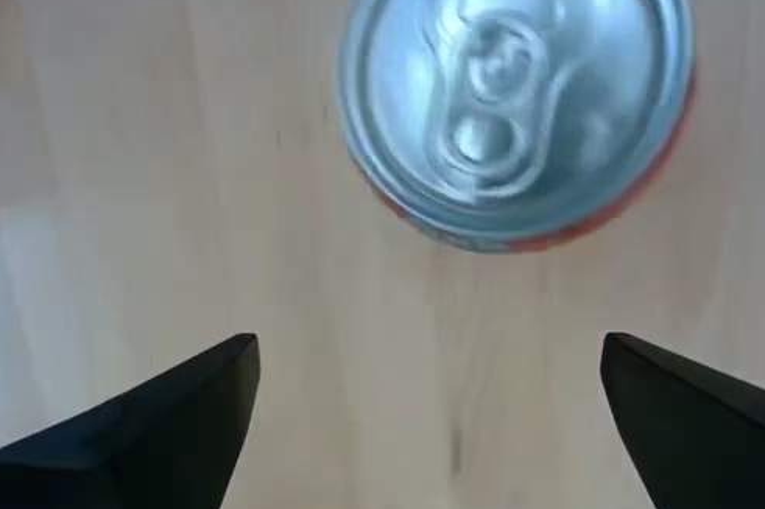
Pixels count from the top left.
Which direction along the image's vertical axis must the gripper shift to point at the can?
Up
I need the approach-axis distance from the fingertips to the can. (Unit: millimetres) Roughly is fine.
104 millimeters
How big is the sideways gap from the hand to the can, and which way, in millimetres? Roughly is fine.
42 millimeters right
